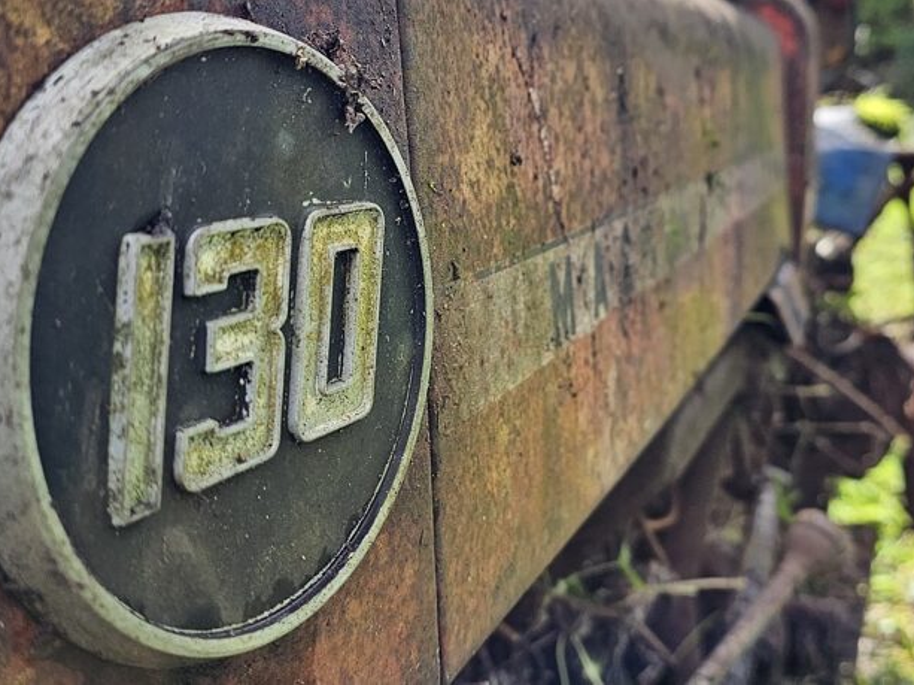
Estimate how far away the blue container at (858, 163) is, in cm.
114.7
